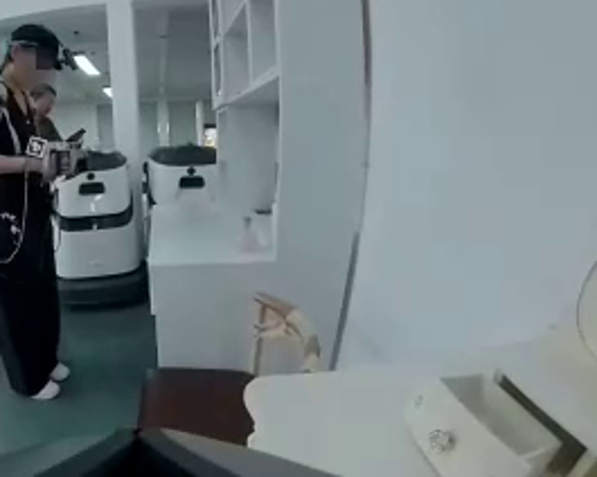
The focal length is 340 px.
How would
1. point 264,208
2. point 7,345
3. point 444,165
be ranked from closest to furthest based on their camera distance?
1. point 444,165
2. point 7,345
3. point 264,208

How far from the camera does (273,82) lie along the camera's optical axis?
109.7 cm

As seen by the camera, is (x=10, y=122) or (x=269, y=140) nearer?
(x=10, y=122)

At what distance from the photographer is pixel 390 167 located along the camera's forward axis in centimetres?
100.5

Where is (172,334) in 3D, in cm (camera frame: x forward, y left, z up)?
(101.0, 38.4, -30.8)

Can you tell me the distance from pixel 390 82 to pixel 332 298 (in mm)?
666

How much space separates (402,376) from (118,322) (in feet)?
6.825

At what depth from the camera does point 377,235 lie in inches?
42.36

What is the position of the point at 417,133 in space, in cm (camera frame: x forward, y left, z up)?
(89.3, -30.2, 25.3)

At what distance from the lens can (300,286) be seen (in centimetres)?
112.2

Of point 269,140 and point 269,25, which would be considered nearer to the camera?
point 269,25

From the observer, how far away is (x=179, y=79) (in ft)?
13.333

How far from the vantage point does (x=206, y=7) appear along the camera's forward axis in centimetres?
290.9

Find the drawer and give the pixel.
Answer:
[487, 439]

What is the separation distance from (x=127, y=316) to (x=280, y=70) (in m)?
1.999

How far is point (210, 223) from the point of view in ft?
4.839

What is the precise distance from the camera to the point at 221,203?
6.080ft

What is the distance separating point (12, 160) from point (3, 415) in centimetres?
122.0
